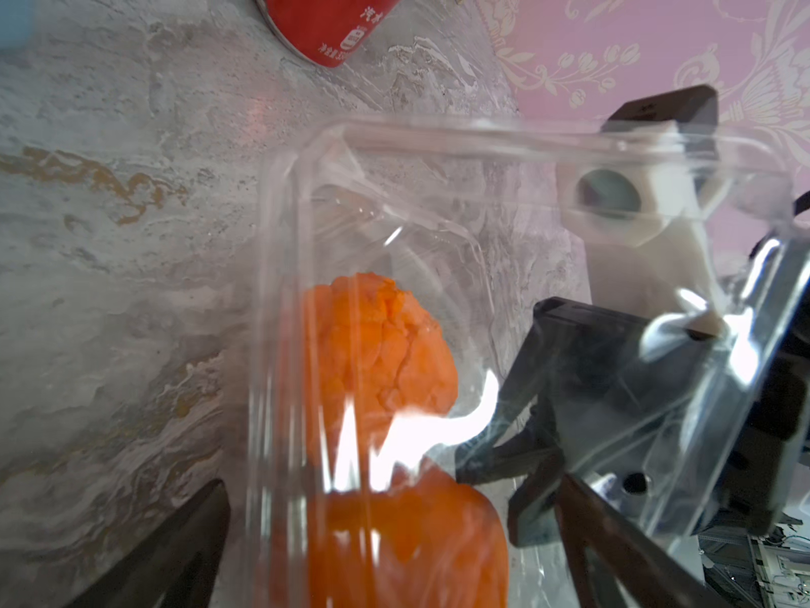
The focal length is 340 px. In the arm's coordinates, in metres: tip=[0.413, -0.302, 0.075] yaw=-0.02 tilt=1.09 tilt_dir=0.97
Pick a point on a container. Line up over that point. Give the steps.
Container: pixel (324, 28)
Going straight down, the gripper lands at: (282, 476)
Gap right in the image ≈ -0.017 m (as if seen from straight overhead; perspective puts the point's pixel right of the landing spot)
Gap up in the image ≈ 0.197 m
Image right, in the arm's axes = (cos(yaw), sin(yaw)) = (cos(-0.02), sin(-0.02)) = (1.000, -0.020)
Image up, in the arm's axes = (-sin(yaw), cos(yaw)) = (0.020, 1.000)
Move = gap right · image right + gap up · image up = -0.017 · (1.000, -0.020) + 0.197 · (0.020, 1.000) = (-0.013, 0.197) m
Target = tip + move = (0.413, -0.302) + (-0.013, 0.197) = (0.400, -0.105) m
Distance to move = √((-0.013)² + 0.197²) = 0.197 m
Already lined up (within 0.02 m)? 0.197 ≥ 0.02, so no
